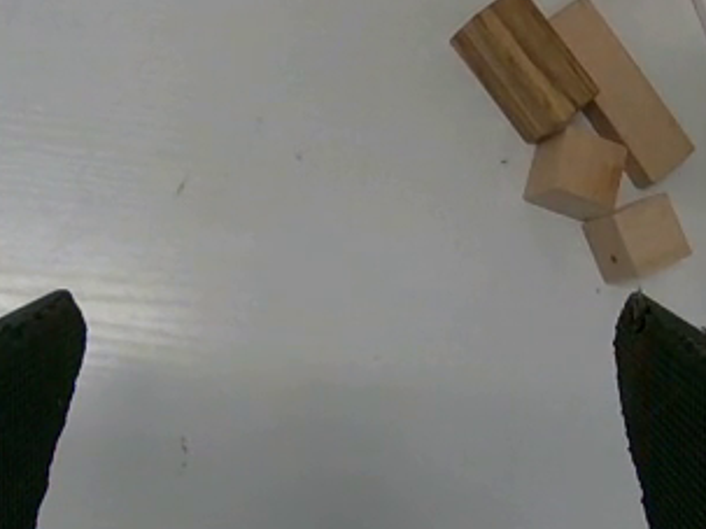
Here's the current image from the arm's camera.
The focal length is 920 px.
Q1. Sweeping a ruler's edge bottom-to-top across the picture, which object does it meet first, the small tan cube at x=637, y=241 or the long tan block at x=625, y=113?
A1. The small tan cube.

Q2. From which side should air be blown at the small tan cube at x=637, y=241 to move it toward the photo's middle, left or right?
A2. Right.

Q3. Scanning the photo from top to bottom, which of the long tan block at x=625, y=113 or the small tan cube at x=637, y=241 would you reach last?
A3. The small tan cube.

